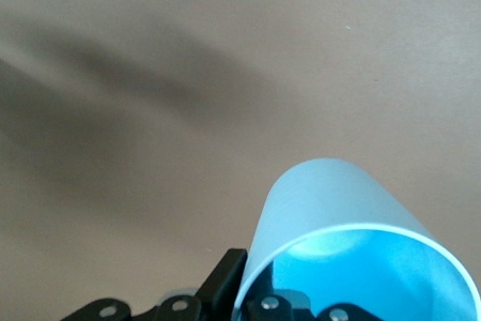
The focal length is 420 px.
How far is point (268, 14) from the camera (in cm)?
37.8
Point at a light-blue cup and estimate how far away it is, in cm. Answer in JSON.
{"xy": [340, 243], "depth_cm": 21.5}
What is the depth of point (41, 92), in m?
0.417
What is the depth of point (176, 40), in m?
0.391
